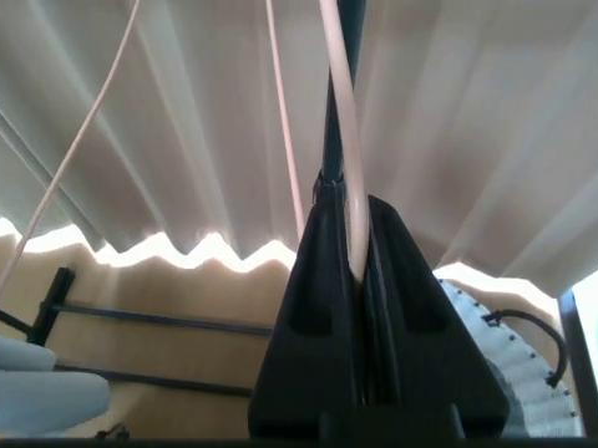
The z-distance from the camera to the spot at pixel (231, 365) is 1.041 m.
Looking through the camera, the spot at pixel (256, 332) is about 1.072 m away.
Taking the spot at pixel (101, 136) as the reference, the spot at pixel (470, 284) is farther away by 0.321 m.
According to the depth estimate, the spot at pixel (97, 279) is 1.137 m from the camera.
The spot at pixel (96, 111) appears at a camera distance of 0.729 m.
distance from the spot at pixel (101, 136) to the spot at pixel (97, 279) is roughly 0.481 m
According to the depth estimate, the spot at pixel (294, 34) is 0.630 m from the camera.
